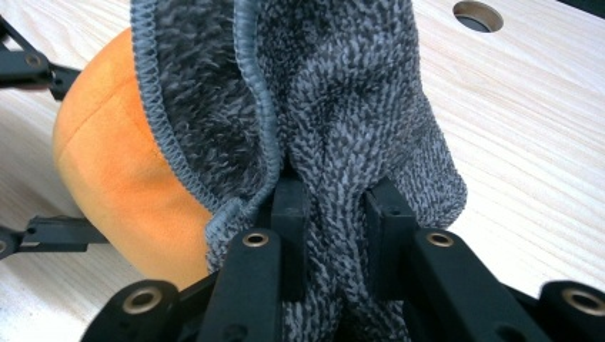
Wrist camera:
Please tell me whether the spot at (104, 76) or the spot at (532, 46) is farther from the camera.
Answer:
The spot at (532, 46).
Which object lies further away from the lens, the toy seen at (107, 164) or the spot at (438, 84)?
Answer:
The spot at (438, 84).
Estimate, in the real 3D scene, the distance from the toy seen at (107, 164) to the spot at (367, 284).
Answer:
Approximately 10.6 cm.
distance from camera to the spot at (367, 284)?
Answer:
Approximately 8.1 cm.
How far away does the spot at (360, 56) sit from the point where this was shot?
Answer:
Approximately 7.9 cm.
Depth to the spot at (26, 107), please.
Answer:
Approximately 21.2 cm.
